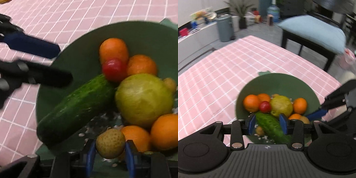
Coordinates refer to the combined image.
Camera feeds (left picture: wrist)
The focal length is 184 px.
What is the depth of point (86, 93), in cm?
19.7
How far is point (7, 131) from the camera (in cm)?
30.0
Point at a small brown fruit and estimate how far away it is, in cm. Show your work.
Pixel: (110, 143)
Opposite edges: (104, 131), (118, 156)
Size in pixels = √((118 − 104)² + (156 − 131)²) = 29 px
Physical size ≈ 2.3 cm
Distance = focal length × physical size ÷ size in pixels = 184 × 2.3 ÷ 29 = 14.6 cm
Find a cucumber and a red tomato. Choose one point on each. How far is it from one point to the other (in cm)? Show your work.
Cucumber: pixel (77, 108), depth ≈ 18.3 cm
Red tomato: pixel (114, 69), depth ≈ 21.2 cm
Offset across the image ≈ 5.8 cm
Depth offset = 21.2 − 18.3 = 2.9 cm
Distance = √(offset across the image² + depth offset²) = √(5.8² + 2.9²) = 6.5 cm
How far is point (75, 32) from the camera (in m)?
0.385
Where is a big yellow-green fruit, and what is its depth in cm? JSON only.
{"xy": [143, 99], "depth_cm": 19.3}
